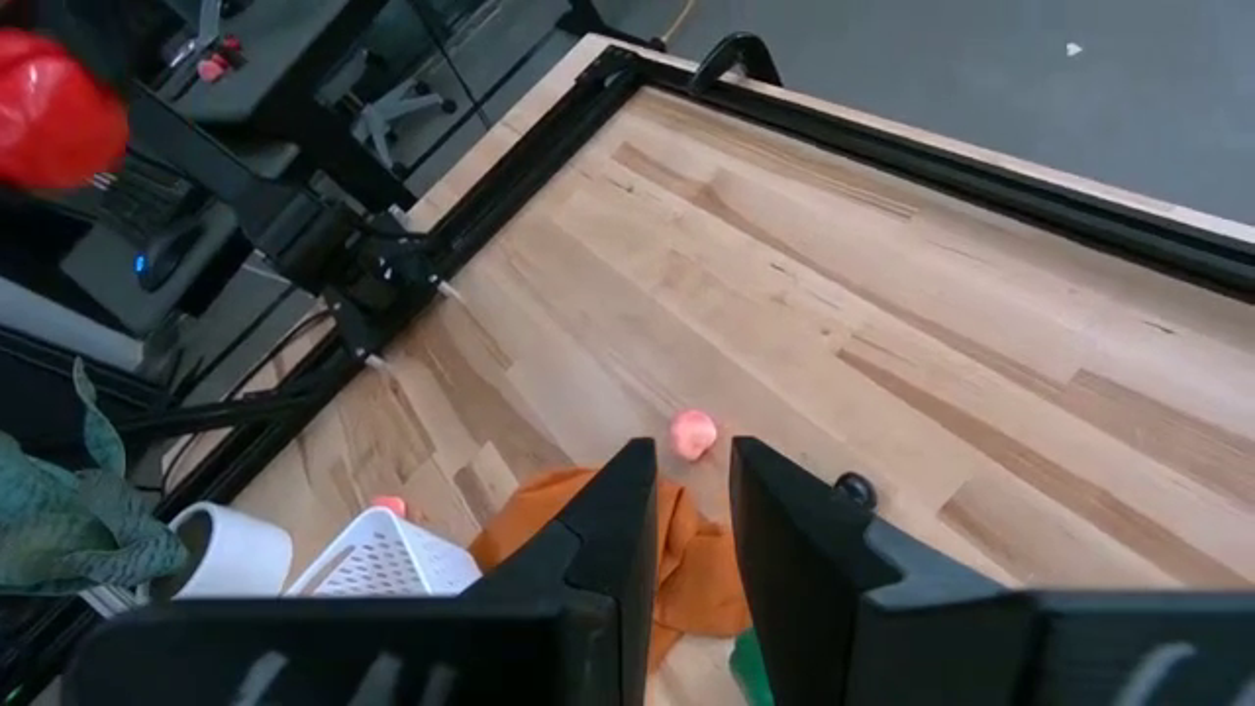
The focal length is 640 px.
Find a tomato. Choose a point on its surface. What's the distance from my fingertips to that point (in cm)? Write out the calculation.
Where the fingertips would meet: at (701, 461), depth ≈ 10.9 cm
Tomato: at (50, 106), depth ≈ 23.3 cm
Ahead = object depth − fingertip depth = 23.3 − 10.9 = 12.4 cm
Right of the fingertips ≈ -22.9 cm
Down from the fingertips ≈ -11.0 cm
Straight-line distance = √(ahead² + right² + down²) = √(12.4² + (-22.9)² + (-11.0)²) = 28.3 cm
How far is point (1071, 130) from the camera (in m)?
1.409
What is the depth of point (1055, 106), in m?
1.462
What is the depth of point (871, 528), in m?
0.071
